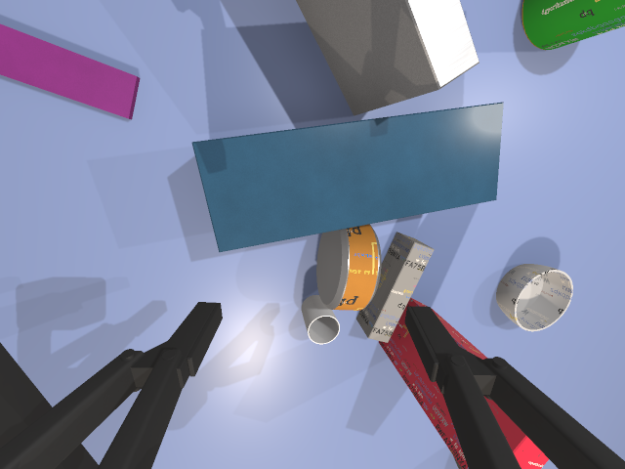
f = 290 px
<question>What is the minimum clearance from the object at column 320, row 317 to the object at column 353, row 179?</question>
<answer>Around 9.8 centimetres</answer>
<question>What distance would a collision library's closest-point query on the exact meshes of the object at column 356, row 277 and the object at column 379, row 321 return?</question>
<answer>Around 3.6 centimetres</answer>
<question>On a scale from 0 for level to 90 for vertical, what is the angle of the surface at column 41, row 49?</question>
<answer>Around 0°</answer>
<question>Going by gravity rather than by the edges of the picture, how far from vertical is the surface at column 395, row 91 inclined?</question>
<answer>Around 0°</answer>
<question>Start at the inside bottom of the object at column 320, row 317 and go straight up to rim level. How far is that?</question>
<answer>Around 4.2 centimetres</answer>
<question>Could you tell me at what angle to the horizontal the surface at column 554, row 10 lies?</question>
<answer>Around 90°</answer>
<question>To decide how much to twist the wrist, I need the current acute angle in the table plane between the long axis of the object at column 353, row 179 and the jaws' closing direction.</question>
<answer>Around 8°</answer>
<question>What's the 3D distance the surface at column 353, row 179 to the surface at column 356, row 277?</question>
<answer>Around 7.8 centimetres</answer>
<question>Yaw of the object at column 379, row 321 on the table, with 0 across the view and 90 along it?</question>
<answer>Around 68°</answer>
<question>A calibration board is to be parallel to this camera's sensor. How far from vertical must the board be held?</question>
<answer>Around 70°</answer>
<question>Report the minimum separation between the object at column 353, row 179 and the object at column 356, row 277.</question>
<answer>Around 0.4 centimetres</answer>
